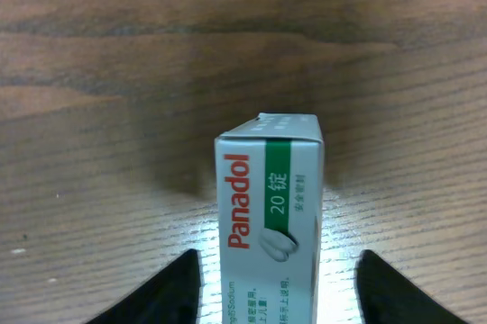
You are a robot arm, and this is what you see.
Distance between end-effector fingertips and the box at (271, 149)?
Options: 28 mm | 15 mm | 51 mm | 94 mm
51 mm
